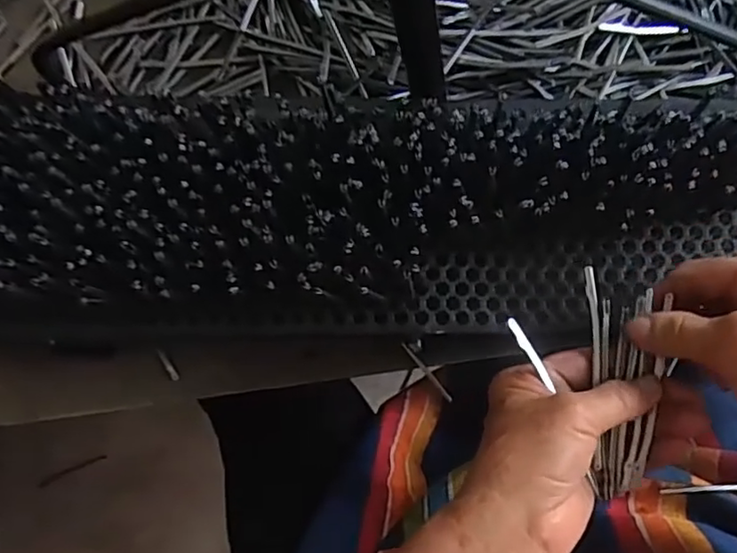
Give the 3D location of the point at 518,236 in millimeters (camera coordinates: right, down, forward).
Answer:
(93, -24, 377)

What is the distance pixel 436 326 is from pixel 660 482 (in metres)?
0.177

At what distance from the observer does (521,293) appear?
1.215 ft

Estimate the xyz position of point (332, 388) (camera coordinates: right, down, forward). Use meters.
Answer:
(-0.027, 0.102, 0.586)

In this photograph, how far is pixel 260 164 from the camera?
1.168ft

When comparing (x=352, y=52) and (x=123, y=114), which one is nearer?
(x=123, y=114)

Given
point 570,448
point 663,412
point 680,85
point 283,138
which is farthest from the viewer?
point 680,85

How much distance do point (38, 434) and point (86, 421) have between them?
65 millimetres

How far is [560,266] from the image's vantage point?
37.1 cm

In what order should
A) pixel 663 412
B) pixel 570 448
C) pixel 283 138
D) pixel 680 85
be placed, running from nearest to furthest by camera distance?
pixel 570 448, pixel 663 412, pixel 283 138, pixel 680 85

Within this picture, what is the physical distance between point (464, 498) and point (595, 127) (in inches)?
8.07

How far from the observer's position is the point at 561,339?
36.0cm

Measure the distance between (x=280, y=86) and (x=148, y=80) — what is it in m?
0.095

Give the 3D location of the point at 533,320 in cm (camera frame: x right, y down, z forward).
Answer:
(10.0, 2.6, 36.5)

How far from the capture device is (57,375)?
1.516 feet

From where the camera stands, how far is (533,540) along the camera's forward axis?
26.8 cm

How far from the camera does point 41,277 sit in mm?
372

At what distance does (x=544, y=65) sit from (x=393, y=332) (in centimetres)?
21.5

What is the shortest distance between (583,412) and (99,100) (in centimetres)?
30.3

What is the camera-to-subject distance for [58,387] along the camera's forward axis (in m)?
0.463

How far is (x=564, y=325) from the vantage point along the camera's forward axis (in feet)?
1.183

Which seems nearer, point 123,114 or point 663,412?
point 663,412

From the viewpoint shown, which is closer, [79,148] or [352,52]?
[79,148]
